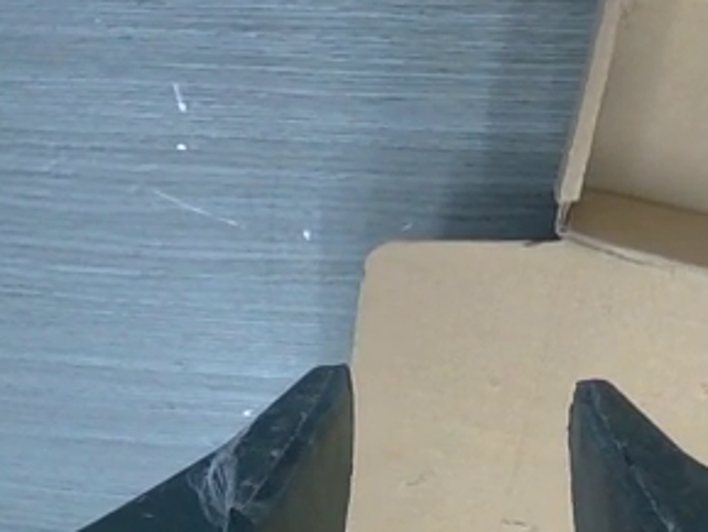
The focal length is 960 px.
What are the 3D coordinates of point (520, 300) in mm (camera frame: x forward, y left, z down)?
(290, -51, 11)

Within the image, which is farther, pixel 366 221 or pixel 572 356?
pixel 366 221

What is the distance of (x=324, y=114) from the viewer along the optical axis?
13.54 inches

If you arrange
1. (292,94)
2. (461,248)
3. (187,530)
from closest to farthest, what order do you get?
1. (187,530)
2. (461,248)
3. (292,94)

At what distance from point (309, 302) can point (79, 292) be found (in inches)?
3.54

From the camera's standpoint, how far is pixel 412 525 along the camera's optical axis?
34.6 centimetres

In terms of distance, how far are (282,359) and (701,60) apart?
0.602 feet

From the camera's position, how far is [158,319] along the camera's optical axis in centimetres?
37.2

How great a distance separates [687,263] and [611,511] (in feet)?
0.626

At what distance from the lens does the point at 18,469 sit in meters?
0.398

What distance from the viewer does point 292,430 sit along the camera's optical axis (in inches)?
4.62

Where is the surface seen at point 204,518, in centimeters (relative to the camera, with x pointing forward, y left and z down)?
(9.0, 1.3, 2.3)

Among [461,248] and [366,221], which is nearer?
[461,248]

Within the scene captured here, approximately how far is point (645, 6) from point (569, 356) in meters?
0.120

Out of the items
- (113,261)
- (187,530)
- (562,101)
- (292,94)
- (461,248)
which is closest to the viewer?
(187,530)

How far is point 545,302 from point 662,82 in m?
0.090

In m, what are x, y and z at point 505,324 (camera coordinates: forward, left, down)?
(0.295, -0.047, 0.018)

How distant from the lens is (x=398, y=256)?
0.298 m

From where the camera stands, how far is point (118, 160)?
36.5 cm

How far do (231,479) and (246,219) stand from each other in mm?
261

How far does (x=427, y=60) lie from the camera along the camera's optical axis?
13.08 inches

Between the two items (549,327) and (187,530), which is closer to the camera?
(187,530)

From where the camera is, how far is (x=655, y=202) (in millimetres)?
322
